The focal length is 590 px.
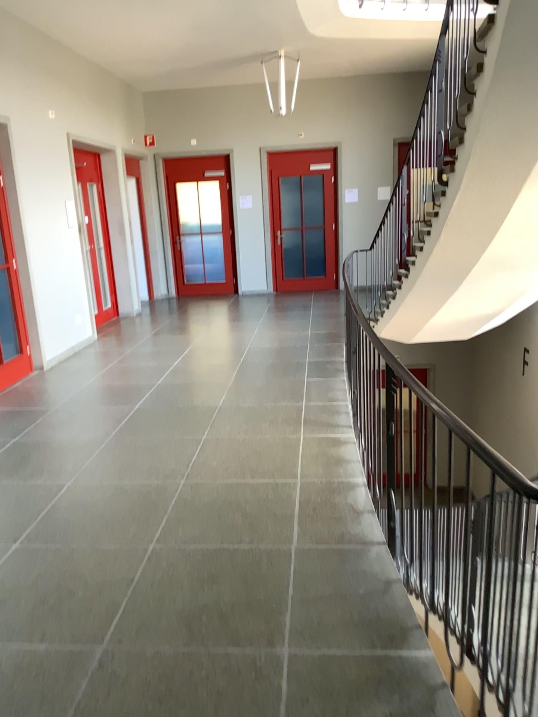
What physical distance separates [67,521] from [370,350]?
188 cm

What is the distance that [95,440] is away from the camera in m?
4.16

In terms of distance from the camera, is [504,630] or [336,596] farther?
[336,596]

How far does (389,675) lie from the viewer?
2.00m

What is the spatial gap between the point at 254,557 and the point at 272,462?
1.05 meters

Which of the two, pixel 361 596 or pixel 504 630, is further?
pixel 361 596

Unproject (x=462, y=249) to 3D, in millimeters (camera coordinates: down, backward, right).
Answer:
(-815, -4773, 1564)

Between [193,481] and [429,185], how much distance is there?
283 centimetres

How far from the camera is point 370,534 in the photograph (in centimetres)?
288

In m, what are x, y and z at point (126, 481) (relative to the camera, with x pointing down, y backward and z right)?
(0.78, -3.52, -0.84)

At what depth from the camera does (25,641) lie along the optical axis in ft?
7.39

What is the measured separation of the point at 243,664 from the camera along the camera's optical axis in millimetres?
2096

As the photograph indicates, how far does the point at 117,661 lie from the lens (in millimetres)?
2125

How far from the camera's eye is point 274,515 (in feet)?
10.1

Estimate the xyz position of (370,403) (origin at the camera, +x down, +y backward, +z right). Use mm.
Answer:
(292, -3293, 566)

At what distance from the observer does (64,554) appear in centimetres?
279

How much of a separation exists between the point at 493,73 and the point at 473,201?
1.17 m

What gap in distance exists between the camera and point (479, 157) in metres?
3.73

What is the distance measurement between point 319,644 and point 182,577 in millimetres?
704

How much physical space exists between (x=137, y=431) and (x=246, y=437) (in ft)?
2.66
